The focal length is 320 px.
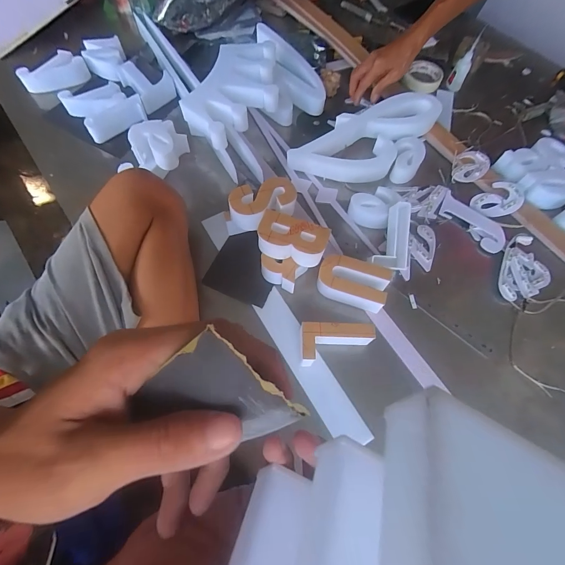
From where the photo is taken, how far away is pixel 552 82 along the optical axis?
2.667 ft

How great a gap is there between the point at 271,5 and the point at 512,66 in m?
0.68

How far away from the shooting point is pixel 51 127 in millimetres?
720

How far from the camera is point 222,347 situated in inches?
4.76

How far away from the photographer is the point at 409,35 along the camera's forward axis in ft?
2.03

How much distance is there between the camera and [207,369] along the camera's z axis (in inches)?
4.92

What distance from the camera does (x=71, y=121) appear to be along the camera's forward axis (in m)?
0.71

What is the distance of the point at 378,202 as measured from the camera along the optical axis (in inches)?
22.79

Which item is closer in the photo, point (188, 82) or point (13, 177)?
point (188, 82)

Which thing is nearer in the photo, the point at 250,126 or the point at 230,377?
the point at 230,377

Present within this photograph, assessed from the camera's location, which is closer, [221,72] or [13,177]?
[221,72]

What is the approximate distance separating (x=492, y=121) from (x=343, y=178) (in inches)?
15.85

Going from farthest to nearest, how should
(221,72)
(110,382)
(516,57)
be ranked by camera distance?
1. (516,57)
2. (221,72)
3. (110,382)

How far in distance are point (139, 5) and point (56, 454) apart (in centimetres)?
113.6

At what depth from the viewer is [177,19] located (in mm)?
846

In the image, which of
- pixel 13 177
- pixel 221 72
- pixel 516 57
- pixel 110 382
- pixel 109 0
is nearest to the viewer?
pixel 110 382

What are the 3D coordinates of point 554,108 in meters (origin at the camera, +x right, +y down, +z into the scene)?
(0.623, -0.398, 0.734)

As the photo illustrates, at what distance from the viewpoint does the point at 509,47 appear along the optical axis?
0.84 metres

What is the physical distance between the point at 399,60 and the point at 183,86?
47.8 cm

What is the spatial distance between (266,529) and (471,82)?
113.1 cm

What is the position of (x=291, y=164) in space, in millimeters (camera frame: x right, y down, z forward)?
(19, -243, 660)

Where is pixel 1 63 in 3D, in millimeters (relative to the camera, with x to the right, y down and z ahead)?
(-716, -559, 818)

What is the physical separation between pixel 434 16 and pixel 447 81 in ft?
0.67
